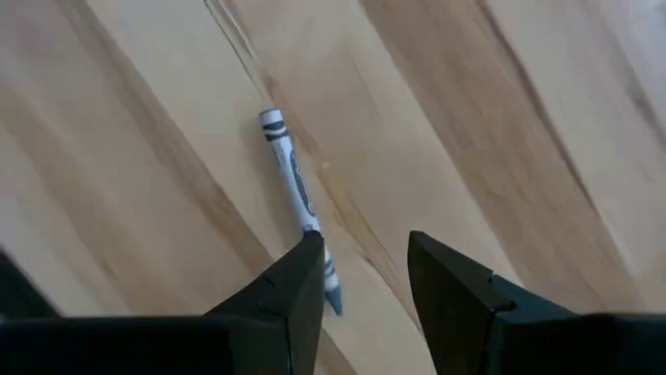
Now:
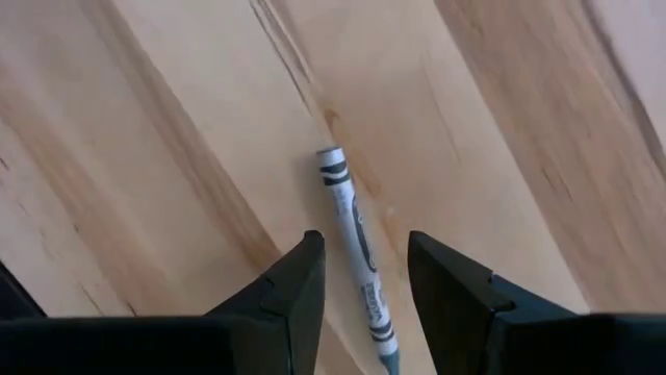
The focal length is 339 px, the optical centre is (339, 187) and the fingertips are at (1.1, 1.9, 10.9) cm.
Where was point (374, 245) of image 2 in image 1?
[312, 194]
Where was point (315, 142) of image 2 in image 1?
[258, 106]
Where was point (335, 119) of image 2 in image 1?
[274, 86]
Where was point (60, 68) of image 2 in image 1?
[40, 55]
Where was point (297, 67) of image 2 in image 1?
[241, 45]
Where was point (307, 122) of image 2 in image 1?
[250, 89]
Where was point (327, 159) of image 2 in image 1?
[267, 118]
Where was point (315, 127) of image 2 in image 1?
[258, 93]
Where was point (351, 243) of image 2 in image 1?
[290, 190]
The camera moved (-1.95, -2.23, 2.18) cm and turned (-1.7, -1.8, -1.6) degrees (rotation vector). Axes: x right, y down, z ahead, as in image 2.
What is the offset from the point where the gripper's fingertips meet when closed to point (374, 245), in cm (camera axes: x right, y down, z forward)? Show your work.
Same point in image 1: (312, 194)
Lens distortion: small
Without the rotation = (312, 194) rotated by (1.7, 1.8, 1.6) degrees = (323, 183)
Disparity in y = 183 - 245 = -62 px
Pixels from centre = 183 - 187 = -4 px
Depth = (focal length * move down - pixels from centre * move ahead) / disparity = (339 * (-2.23) - (-4) * 2.18) / (-62) = (-755.97 - (-8.72)) / (-62) = -747.25 / (-62) = 12.1 cm
Right of the camera = (x - centre x) * depth / focal length = (374 - 339) * 12.1 / 339 = 1.2 cm
Down from the camera = (y - centre y) * depth / focal length = (245 - 187) * 12.1 / 339 = 2.1 cm
Offset = (right, down, depth) - fingertips = (1.2, 2.1, 12.1) - (1.1, 1.9, 10.9) = (0.1, 0.2, 1.2) cm
Is that point where the fingertips would close? maybe
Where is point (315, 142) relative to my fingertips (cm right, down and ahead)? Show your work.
Same point in image 1: (258, 106)
Lens distortion: small
Without the rotation = (258, 106) rotated by (1.7, 1.8, 1.6) degrees = (271, 94)
Disparity in y = 94 - 142 = -48 px
Pixels from centre = 94 - 187 = -93 px
Depth = (focal length * move down - pixels from centre * move ahead) / disparity = (339 * (-2.23) - (-93) * 2.18) / (-48) = (-755.97 - (-202.74)) / (-48) = -553.23 / (-48) = 11.5 cm
Right of the camera = (x - centre x) * depth / focal length = (315 - 339) * 11.5 / 339 = -0.8 cm
Down from the camera = (y - centre y) * depth / focal length = (142 - 187) * 11.5 / 339 = -1.5 cm
Offset = (right, down, depth) - fingertips = (-0.8, -1.5, 11.5) - (1.1, 1.9, 10.9) = (-1.9, -3.4, 0.6) cm
Is that point where the fingertips would close? no
